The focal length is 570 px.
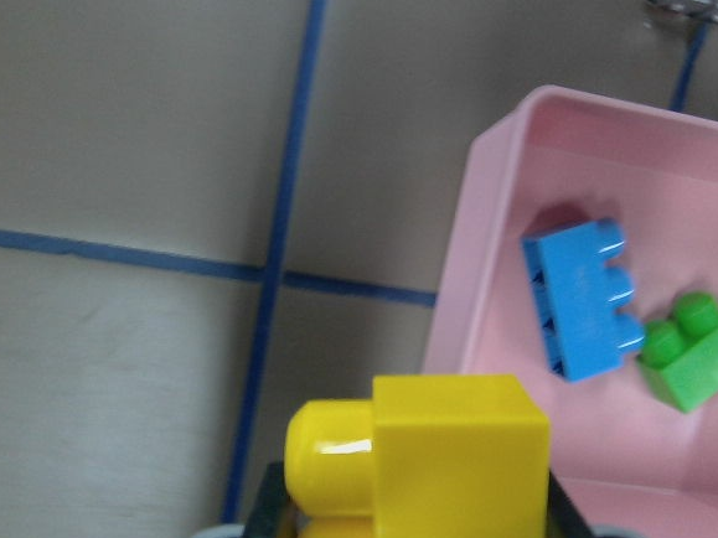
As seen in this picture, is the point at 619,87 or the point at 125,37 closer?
the point at 125,37

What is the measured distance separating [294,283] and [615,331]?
208 millimetres

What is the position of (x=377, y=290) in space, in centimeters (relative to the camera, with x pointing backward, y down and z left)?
(-37.8, 1.4, -1.2)

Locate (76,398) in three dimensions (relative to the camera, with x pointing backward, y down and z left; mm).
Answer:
(-364, 82, 178)

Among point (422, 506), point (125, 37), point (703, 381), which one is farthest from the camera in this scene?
point (703, 381)

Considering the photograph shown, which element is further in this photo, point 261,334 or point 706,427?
point 706,427

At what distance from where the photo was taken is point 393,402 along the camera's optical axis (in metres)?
0.132

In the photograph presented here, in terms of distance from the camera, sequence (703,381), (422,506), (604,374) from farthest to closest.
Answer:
1. (604,374)
2. (703,381)
3. (422,506)

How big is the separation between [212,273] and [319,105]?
0.409 feet

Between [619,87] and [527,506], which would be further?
[619,87]

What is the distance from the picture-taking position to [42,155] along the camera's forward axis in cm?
34.7

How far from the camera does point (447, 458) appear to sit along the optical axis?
4.84 inches

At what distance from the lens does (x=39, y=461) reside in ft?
1.200

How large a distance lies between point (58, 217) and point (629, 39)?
380 mm

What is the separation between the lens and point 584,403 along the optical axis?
401mm

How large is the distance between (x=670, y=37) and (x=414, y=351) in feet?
0.883

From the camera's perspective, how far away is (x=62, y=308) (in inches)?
14.09

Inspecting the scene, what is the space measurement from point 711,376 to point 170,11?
1.345 feet

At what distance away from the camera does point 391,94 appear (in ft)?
1.200

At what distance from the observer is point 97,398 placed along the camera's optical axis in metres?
0.366

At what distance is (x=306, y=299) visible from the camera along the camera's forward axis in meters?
0.374

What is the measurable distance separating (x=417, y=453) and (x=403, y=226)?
26.2 centimetres

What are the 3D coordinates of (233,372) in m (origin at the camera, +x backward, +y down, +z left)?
(-0.374, 0.067, 0.081)
